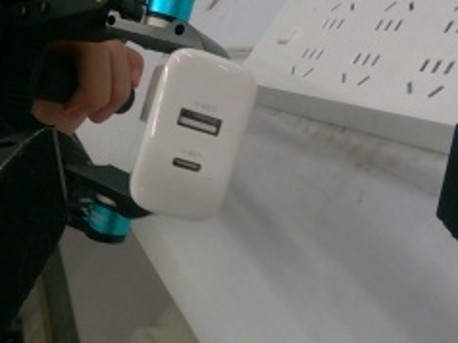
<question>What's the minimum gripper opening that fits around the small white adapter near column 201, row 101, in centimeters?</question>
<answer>2.7 cm</answer>
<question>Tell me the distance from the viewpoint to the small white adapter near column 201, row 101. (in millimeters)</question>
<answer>116 mm</answer>
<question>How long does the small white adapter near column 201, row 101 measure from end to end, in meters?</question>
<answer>0.047 m</answer>
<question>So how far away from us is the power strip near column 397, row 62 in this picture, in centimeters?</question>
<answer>22.2 cm</answer>
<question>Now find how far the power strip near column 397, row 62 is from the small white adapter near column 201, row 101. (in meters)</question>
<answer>0.151 m</answer>
